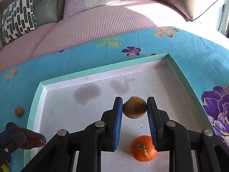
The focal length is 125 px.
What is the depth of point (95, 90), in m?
0.234
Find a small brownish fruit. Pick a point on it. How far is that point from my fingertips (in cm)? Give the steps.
Where the fingertips would meet: pixel (134, 103), depth ≈ 12.9 cm
Small brownish fruit: pixel (135, 107), depth ≈ 12.6 cm
Ahead = object depth - fingertip depth = 12.6 - 12.9 = -0.3 cm
Right of the fingertips ≈ 0.1 cm
Down from the fingertips ≈ 0.4 cm
Straight-line distance = √(ahead² + right² + down²) = √((-0.3)² + 0.1² + 0.4²) = 0.5 cm
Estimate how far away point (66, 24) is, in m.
0.546
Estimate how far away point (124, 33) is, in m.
0.390
